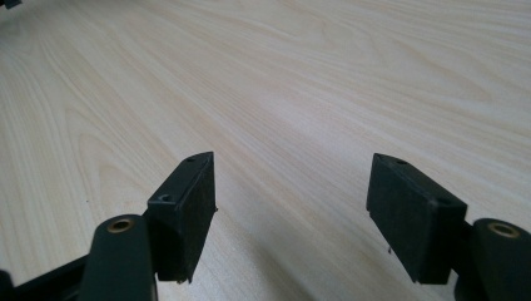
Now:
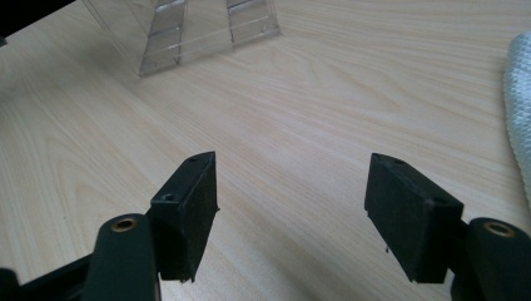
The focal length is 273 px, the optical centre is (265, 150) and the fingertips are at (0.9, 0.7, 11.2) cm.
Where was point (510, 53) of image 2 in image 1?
out of view
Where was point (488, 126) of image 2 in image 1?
out of view
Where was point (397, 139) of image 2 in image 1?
[491, 136]
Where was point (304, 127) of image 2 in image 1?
[369, 113]
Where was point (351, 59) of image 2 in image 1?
[421, 35]
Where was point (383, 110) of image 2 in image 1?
[469, 99]
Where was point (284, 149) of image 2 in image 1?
[345, 138]
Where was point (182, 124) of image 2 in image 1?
[219, 102]
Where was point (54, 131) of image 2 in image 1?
[74, 101]
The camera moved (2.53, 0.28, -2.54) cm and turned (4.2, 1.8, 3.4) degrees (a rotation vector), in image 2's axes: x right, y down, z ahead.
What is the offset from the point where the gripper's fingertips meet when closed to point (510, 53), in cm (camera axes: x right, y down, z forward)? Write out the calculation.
Same point in image 1: out of view, so can't triangulate
Depth by eye ~ 15.6 cm
Right of the camera = (x - centre x) * depth / focal length = (510 - 265) * 15.6 / 273 = 14.0 cm
Down from the camera = (y - centre y) * depth / focal length = (53 - 150) * 15.6 / 273 = -5.5 cm
Offset = (right, down, depth) - fingertips = (14.0, -5.5, 15.6) - (0.9, 0.7, 11.2) = (13.1, -6.2, 4.4) cm
Between the fingers? no
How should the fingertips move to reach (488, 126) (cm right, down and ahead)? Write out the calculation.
Same point in image 1: out of view, so can't triangulate
Depth by eye ~ 14.6 cm
Right of the camera ~ 12.1 cm
Down from the camera ~ -1.3 cm
Offset = (right, down, depth) - fingertips = (12.1, -1.3, 14.6) - (0.9, 0.7, 11.2) = (11.2, -2.0, 3.4) cm
Between the fingers? no
